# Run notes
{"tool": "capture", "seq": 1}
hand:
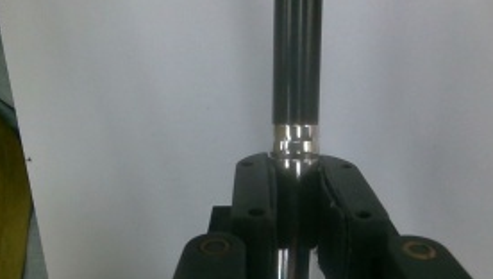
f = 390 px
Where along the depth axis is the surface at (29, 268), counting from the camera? 24.1 cm
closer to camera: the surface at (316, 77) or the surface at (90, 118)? The surface at (316, 77)
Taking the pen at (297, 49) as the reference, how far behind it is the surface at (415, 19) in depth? 8.0 cm
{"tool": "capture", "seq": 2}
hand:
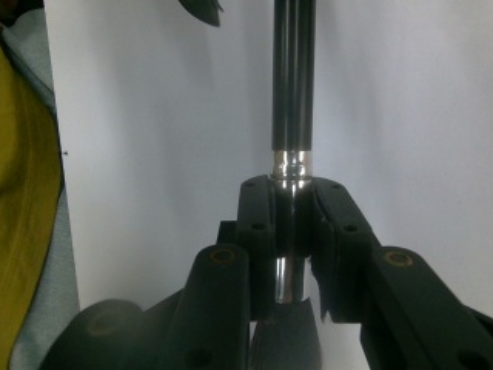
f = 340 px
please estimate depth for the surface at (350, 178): 14.6 cm
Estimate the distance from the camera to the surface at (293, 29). 8.5 cm
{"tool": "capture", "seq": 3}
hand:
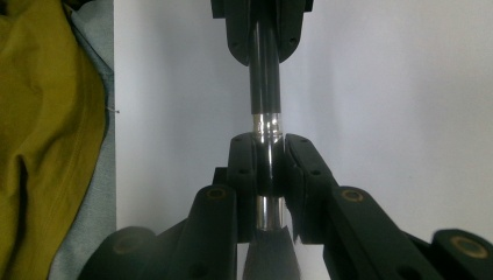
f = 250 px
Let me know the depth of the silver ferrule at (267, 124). 8.9 cm
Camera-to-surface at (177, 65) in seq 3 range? 16.1 cm
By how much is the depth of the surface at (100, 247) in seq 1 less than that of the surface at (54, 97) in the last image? 3.8 cm
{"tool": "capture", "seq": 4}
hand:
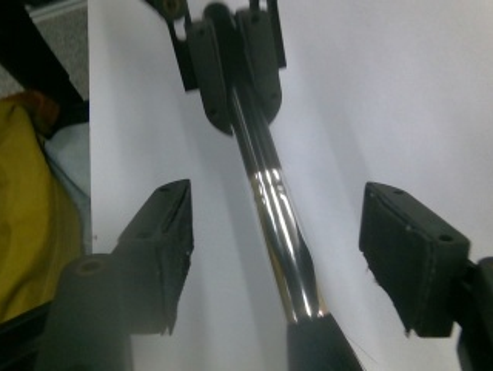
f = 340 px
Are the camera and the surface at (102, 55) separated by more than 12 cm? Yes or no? Yes
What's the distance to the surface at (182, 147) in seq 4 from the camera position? 19.7 cm
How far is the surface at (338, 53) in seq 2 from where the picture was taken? 14.6 cm
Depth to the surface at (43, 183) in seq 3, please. 20.7 cm
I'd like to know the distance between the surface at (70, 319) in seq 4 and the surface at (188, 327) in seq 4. 12.7 cm
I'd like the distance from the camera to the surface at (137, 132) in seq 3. 16.2 cm
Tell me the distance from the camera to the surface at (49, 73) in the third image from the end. 24.7 cm
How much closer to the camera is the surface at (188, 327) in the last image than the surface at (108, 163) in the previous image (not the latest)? 5.7 cm
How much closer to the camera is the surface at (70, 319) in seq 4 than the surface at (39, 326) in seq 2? 18.1 cm
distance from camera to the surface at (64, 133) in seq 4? 34.0 cm
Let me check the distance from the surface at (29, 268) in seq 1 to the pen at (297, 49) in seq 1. 23.6 cm
